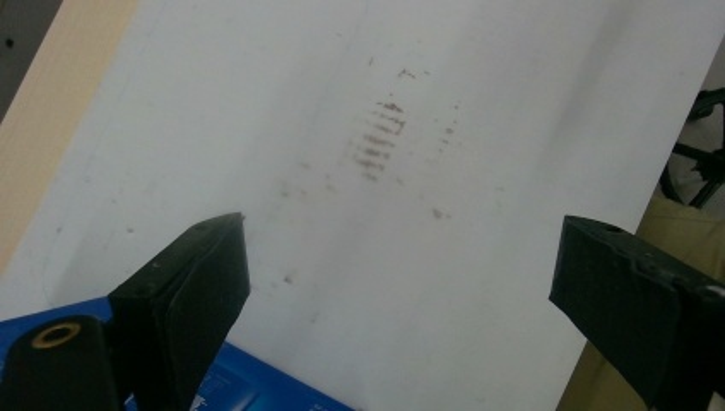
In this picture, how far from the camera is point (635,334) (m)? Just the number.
0.071
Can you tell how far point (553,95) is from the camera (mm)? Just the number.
331
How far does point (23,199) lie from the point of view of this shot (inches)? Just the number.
14.1
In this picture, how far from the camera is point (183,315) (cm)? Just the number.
6.7
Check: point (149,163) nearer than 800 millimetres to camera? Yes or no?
yes
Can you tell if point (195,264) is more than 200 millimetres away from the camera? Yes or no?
no
